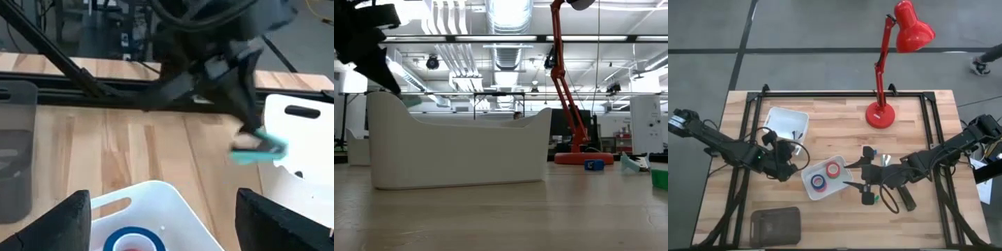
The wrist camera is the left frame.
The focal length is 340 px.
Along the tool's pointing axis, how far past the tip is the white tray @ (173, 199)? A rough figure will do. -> It's 21 centimeters.
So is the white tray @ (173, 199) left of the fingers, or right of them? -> The white tray @ (173, 199)? right.
